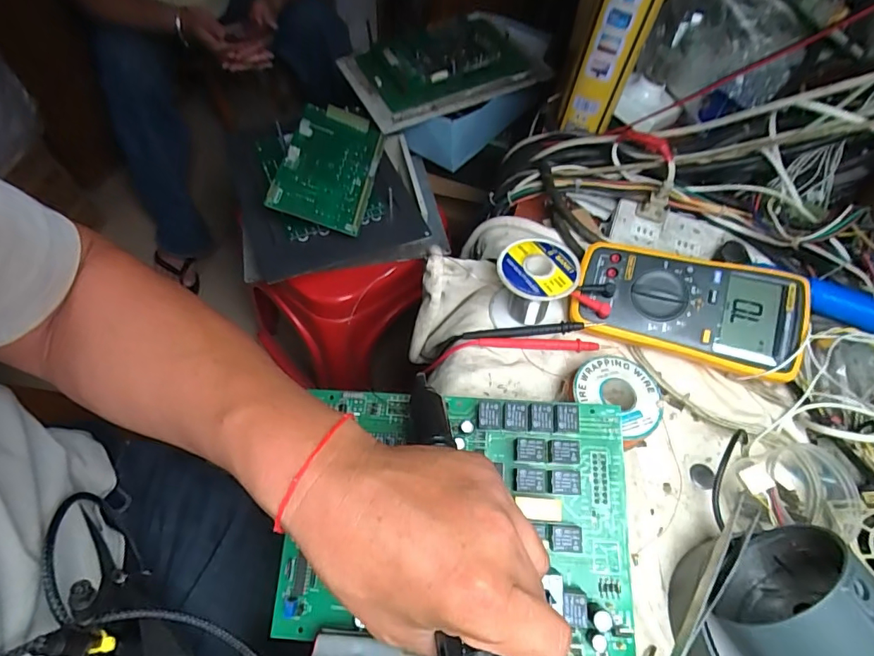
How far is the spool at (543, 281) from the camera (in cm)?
40.0
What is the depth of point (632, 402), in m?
0.351
